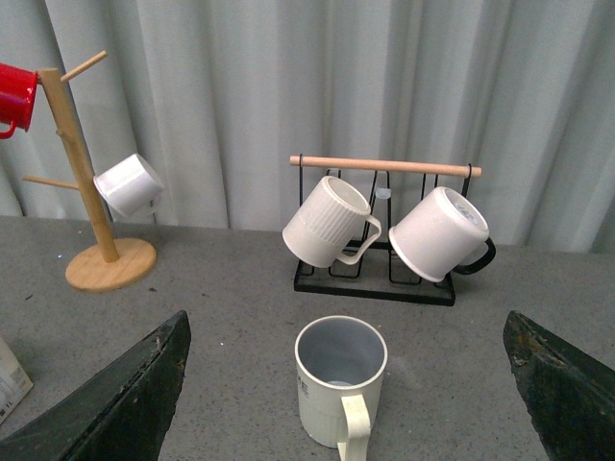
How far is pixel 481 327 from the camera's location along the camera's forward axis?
0.486 meters

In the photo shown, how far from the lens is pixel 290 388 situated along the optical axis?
0.410 m

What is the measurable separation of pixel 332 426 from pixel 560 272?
18.21 inches

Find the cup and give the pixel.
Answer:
[338,378]

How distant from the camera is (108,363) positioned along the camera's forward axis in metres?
0.437

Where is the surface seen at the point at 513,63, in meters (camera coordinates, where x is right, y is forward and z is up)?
(0.297, 0.549, 0.248)

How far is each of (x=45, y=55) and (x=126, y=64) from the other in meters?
0.110

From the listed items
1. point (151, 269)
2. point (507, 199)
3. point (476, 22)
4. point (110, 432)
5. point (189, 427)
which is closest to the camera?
point (110, 432)

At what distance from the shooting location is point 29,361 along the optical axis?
43.8cm

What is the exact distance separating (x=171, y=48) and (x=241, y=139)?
0.524ft

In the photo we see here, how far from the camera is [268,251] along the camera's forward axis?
24.95 inches

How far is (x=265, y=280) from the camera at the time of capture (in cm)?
56.6

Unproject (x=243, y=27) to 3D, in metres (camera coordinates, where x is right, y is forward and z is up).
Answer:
(-0.089, 0.522, 0.286)

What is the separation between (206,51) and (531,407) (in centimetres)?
58.2

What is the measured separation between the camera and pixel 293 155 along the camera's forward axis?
0.608m

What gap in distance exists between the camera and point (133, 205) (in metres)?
0.534

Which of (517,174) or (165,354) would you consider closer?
(165,354)

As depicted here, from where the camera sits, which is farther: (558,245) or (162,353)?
(558,245)
